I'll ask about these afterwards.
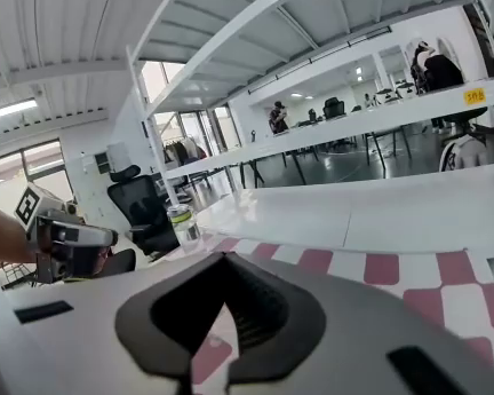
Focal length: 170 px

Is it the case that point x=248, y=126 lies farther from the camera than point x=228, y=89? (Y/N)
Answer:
Y
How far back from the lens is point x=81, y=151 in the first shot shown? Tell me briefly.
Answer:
Roughly 258.7 centimetres.
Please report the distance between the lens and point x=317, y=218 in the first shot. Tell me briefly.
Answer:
Its depth is about 75.0 centimetres.
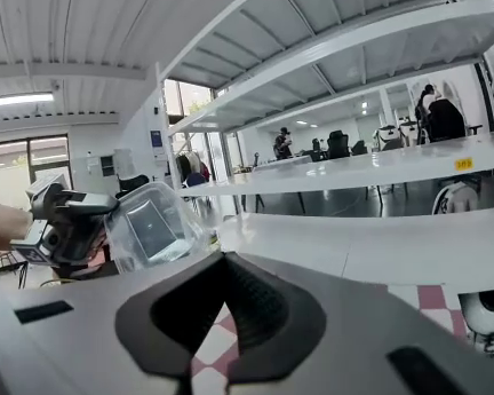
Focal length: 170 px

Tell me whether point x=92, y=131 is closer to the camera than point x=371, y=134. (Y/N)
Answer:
Y
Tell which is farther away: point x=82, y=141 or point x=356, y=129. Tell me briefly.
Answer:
Point x=356, y=129.
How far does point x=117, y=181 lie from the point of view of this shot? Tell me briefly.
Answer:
Close to 296.5 centimetres.
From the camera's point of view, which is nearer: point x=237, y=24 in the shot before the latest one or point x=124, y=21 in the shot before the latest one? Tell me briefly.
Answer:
Point x=237, y=24 in the shot before the latest one is in front.
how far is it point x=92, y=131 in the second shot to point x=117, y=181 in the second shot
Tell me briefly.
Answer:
Best guess: 133.8 centimetres.
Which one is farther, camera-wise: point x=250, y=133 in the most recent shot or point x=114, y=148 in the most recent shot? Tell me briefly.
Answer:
Point x=250, y=133 in the most recent shot is further.
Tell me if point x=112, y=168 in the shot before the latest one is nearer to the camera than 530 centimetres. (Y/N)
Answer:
Y
